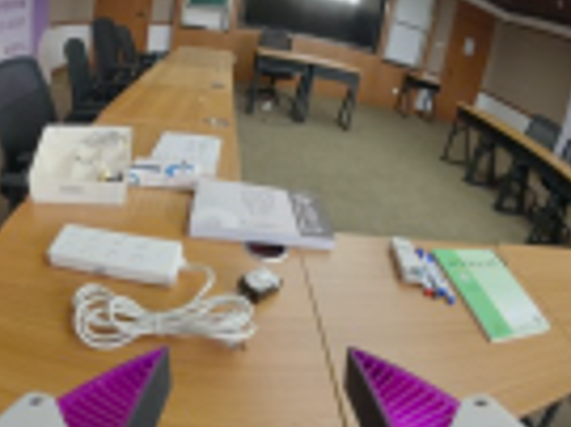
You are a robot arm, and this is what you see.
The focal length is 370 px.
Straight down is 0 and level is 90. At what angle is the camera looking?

61°

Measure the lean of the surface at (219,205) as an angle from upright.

89°

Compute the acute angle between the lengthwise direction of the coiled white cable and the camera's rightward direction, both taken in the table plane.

14°

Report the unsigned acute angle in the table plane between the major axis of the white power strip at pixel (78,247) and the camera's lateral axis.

3°

